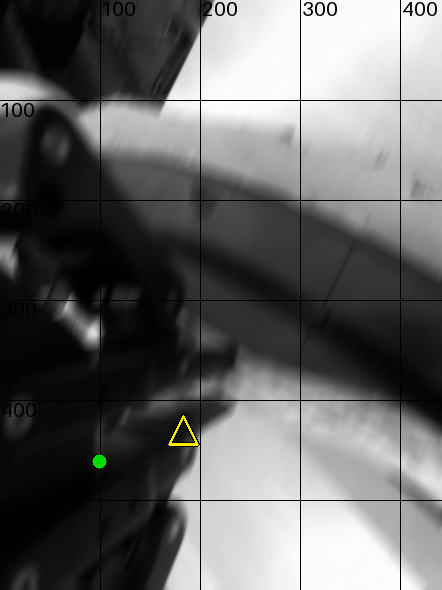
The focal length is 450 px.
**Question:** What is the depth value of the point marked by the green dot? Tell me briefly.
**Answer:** Around 9.6 cm.

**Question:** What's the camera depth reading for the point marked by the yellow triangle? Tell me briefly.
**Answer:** I'd estimate 13.3 cm.

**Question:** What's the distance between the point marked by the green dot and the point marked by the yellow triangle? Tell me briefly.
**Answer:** Roughly 4.0 cm in a straight line.

